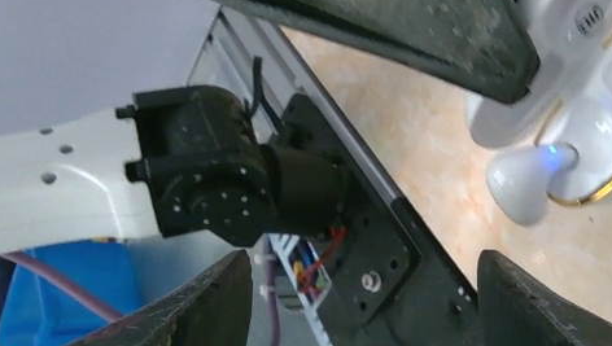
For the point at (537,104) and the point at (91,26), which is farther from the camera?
The point at (91,26)
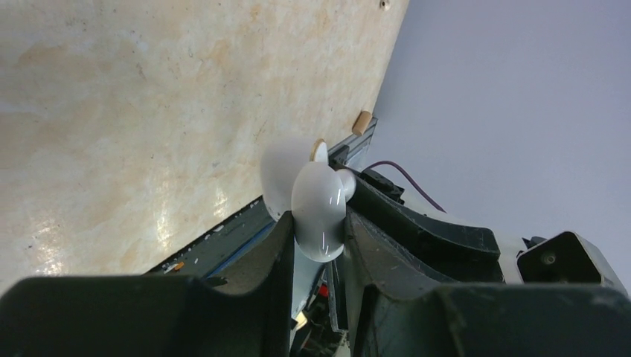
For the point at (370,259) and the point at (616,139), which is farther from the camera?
The point at (616,139)
